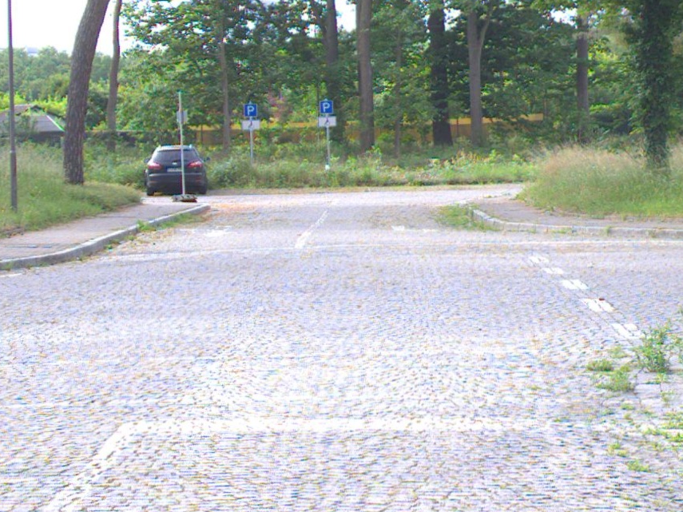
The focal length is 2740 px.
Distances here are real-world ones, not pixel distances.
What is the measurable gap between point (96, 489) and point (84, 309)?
12526mm

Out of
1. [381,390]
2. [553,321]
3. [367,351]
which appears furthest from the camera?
[553,321]

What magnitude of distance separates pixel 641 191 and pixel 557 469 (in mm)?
34574

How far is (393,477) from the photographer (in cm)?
1201

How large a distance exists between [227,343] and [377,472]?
732cm

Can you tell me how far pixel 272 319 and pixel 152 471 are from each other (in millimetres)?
9663

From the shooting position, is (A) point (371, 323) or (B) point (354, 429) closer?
(B) point (354, 429)

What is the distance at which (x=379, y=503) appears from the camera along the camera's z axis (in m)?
11.1

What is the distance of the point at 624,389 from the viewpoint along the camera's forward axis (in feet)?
52.9

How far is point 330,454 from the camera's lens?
42.2 ft

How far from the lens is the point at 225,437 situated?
13737mm

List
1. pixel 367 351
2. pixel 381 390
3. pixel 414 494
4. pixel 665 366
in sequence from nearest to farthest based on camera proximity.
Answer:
pixel 414 494 < pixel 381 390 < pixel 665 366 < pixel 367 351

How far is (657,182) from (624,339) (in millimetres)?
27099

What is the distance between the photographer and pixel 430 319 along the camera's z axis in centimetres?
2162

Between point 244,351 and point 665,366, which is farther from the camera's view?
point 244,351

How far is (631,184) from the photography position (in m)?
47.4

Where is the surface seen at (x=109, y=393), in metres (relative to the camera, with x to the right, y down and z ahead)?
(-1.35, 0.79, 16.05)

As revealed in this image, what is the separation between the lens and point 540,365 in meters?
17.4

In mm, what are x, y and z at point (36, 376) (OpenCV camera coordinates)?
(-1935, 759, 17518)

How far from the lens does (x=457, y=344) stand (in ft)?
62.6

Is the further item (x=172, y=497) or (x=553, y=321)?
(x=553, y=321)

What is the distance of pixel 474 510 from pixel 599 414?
3980 mm

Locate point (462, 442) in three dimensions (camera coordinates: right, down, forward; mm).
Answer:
(588, 902, 13354)
